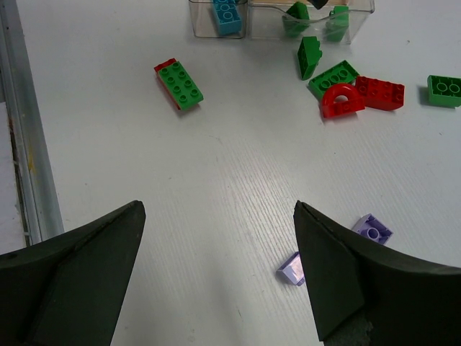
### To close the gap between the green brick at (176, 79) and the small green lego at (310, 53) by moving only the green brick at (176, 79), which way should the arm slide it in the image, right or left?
right

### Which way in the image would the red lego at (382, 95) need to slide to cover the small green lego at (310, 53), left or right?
left

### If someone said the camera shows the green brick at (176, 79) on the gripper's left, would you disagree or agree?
agree

